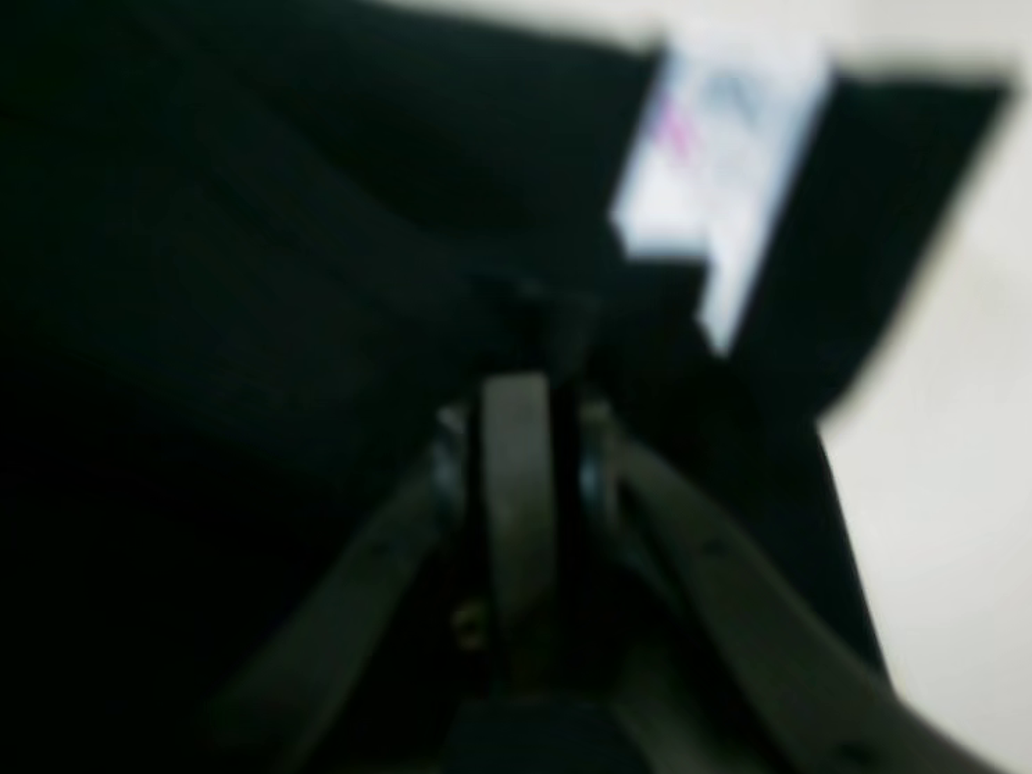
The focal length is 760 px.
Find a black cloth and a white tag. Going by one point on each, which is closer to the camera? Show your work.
Black cloth: pixel (102, 234), depth ≈ 15.3 cm
White tag: pixel (738, 95), depth ≈ 18.5 cm
Depths: 15.3 < 18.5
Closer: black cloth
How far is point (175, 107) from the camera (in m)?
0.15
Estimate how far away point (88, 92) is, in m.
0.15
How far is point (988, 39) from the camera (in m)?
0.21
